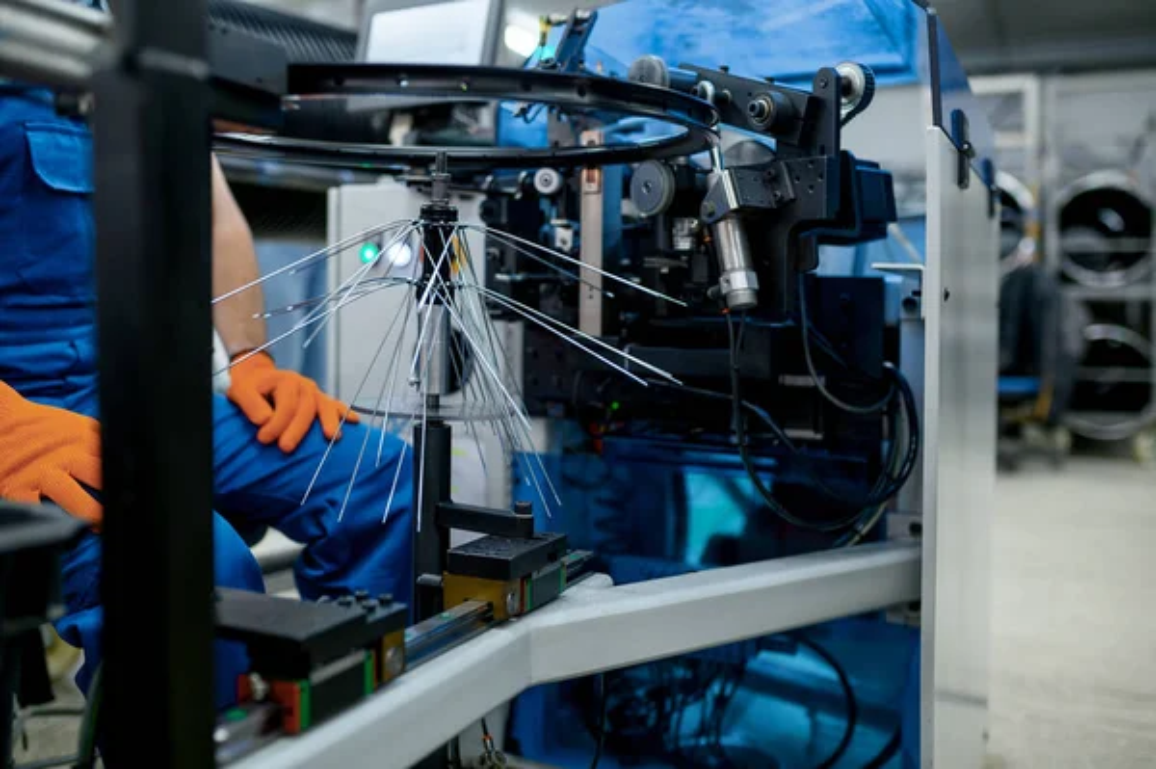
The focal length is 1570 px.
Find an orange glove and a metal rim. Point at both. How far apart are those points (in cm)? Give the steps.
Orange glove: at (284, 401), depth ≈ 206.6 cm
Metal rim: at (494, 91), depth ≈ 148.3 cm
Difference in the image plane ≈ 43.0 cm
Depth difference = 206.6 - 148.3 = 58.3 cm
Total distance = √(difference in the image plane² + depth difference²) = √(43.0² + 58.3²) = 72.4 cm
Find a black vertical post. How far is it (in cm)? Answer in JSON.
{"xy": [428, 513], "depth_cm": 171.0}
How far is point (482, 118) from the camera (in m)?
2.588
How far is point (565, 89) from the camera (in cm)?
150.2
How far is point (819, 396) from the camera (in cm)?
215.7
